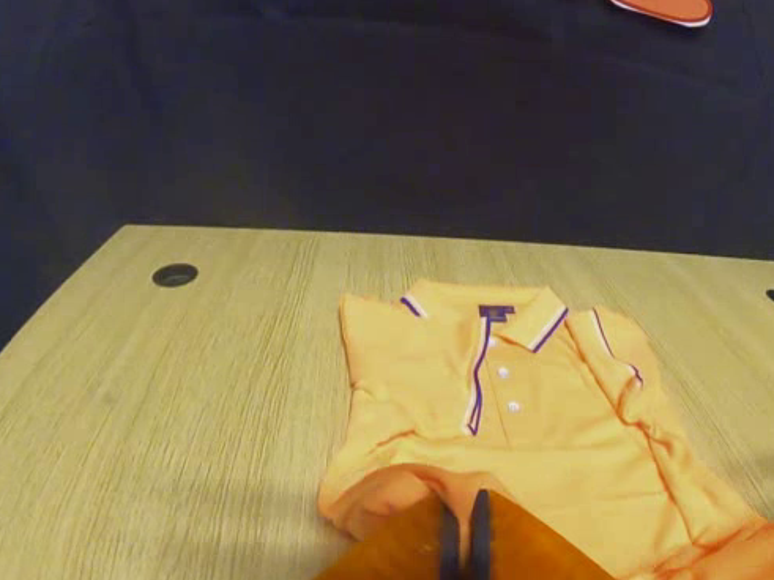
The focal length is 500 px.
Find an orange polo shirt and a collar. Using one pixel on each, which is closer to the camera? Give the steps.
Orange polo shirt: pixel (509, 401), depth ≈ 40.8 cm
Collar: pixel (434, 298), depth ≈ 52.5 cm
Comparison: 40.8 < 52.5
Answer: orange polo shirt
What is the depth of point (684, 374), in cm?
47.4
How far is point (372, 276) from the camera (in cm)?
58.3
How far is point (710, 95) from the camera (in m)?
0.579
